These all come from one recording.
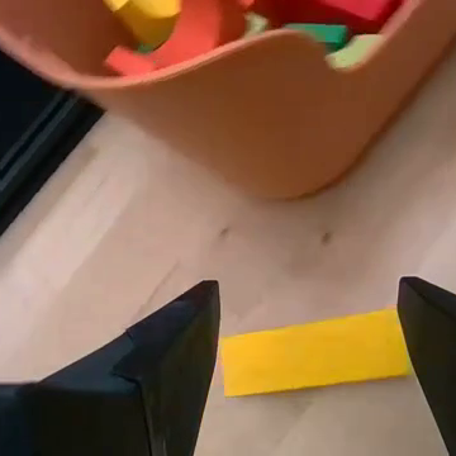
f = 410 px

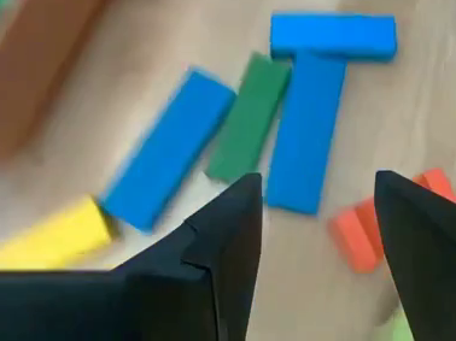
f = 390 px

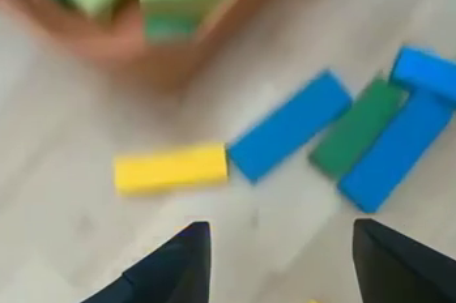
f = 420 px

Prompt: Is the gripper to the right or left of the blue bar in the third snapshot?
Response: Left

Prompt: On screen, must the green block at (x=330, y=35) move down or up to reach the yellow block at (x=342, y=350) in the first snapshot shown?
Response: Down

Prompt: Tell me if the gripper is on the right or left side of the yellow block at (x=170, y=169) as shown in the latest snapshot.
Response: Right

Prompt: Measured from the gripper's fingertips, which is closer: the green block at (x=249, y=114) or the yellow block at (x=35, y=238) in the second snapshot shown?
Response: The green block

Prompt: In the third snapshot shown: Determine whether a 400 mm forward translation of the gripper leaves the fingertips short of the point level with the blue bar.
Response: No

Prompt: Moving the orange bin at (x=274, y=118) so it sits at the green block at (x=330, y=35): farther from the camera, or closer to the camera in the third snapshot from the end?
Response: Farther

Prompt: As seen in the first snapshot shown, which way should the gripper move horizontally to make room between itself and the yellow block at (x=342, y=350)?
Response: Left

